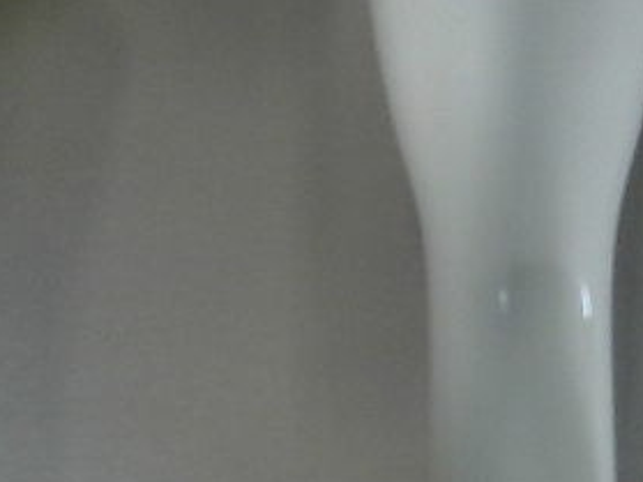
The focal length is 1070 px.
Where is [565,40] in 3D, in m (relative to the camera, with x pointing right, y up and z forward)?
(0.029, 0.024, 0.127)

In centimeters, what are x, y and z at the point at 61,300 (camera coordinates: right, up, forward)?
(-4.8, -1.1, 20.5)

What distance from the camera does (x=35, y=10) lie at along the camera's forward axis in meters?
0.197

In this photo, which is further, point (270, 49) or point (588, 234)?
point (270, 49)

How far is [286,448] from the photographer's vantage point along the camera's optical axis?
216mm

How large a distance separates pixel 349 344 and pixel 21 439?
0.065 metres

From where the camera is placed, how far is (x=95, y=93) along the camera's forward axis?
200 millimetres

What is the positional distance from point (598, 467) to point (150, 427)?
0.355 feet

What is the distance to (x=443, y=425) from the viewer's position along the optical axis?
0.432ft

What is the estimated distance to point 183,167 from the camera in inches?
8.06

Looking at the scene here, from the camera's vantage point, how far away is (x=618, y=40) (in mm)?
130

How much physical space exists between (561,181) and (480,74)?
0.053 ft

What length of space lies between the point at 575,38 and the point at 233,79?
89 millimetres

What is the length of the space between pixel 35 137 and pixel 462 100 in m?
0.097

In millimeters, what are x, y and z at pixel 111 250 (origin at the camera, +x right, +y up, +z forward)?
(-39, -2, 205)

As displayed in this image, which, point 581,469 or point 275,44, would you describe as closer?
point 581,469

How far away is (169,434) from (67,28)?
78 mm

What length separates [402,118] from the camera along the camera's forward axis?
0.452 ft

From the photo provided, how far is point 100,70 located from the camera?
200 mm

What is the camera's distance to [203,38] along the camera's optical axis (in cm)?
20.2

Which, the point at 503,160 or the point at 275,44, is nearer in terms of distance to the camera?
the point at 503,160
